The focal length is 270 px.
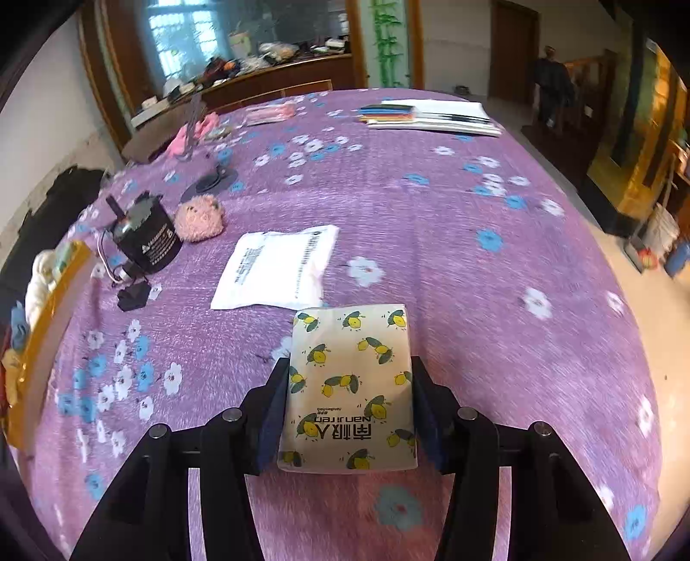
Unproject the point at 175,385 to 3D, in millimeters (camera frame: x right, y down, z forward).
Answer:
(-96, 50, 126)

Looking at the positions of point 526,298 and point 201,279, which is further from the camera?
point 201,279

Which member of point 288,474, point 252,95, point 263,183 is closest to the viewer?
point 288,474

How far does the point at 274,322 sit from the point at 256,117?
1.481ft

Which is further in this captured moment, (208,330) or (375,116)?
(375,116)

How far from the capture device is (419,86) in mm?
864

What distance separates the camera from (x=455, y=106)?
0.341 metres

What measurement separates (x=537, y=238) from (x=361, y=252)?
0.139 metres

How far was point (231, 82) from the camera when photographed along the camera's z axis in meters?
0.787

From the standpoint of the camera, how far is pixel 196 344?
0.466 feet

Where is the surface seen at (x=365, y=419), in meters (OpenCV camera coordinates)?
(0.008, 0.049, 0.100)

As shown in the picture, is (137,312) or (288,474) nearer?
(288,474)

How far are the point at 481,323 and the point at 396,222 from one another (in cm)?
9.5

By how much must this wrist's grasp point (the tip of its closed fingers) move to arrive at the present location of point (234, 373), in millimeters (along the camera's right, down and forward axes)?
(-59, 3, 0)

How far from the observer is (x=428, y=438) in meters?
0.079

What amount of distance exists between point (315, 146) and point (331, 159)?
0.051 metres

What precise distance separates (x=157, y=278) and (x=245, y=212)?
95 mm

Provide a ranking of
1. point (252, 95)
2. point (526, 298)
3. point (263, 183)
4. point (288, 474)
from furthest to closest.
point (252, 95) → point (263, 183) → point (526, 298) → point (288, 474)

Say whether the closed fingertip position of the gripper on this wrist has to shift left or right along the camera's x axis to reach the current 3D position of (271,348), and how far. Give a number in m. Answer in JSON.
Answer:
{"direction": "left", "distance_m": 0.040}

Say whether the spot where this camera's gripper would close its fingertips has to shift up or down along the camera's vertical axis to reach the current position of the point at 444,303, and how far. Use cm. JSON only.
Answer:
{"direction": "up", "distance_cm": 3.3}

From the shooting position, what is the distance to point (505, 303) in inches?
5.39

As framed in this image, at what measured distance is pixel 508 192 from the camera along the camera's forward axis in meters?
0.205

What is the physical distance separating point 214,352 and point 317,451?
3.19 inches

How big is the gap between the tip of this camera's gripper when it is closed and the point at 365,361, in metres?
0.019

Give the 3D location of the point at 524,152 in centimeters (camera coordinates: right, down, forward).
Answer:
(23.9, -19.3, 26.1)

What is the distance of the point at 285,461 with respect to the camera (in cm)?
9.3

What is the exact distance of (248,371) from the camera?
129 millimetres
